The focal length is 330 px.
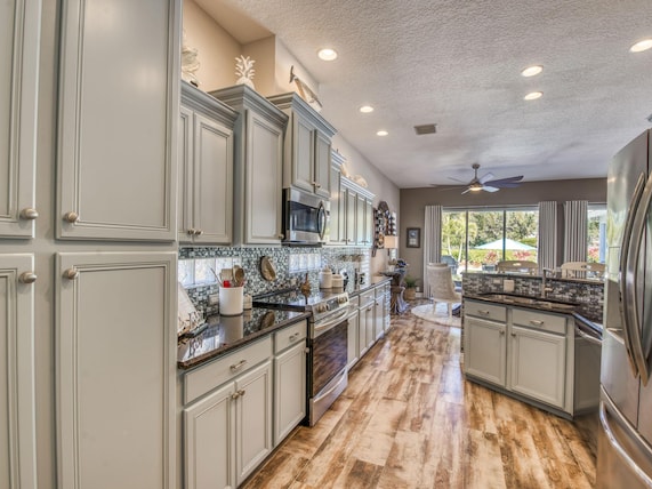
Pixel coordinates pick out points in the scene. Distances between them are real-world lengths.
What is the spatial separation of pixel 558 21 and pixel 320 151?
1.89 meters

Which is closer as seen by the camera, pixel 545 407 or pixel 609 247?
pixel 609 247

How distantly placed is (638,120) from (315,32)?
4105 millimetres

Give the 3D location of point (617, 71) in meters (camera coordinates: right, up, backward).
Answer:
(2.53, 1.51, -2.88)

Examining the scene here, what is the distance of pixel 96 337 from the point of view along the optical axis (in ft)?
3.39

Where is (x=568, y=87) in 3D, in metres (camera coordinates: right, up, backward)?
(2.32, 1.51, -3.18)

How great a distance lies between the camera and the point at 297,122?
2516 mm

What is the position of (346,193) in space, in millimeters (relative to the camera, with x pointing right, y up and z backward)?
(257, 640, -4150)

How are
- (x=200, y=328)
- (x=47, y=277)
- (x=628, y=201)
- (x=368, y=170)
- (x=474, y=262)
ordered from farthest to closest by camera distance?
1. (x=474, y=262)
2. (x=368, y=170)
3. (x=200, y=328)
4. (x=628, y=201)
5. (x=47, y=277)

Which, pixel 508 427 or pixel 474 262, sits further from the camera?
pixel 474 262

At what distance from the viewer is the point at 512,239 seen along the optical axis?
25.9ft

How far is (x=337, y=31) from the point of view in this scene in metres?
2.40

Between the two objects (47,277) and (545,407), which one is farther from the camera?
(545,407)

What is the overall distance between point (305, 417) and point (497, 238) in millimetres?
7226

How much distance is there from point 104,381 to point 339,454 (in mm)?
1641

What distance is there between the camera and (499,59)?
8.93ft

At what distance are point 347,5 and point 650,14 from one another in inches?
78.1

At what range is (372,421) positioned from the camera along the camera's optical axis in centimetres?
256

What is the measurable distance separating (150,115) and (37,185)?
46cm

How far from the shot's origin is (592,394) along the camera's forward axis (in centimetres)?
231

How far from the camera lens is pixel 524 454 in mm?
2181

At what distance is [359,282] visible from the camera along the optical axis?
14.9 feet

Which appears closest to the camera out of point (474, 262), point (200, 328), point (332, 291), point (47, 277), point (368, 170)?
point (47, 277)
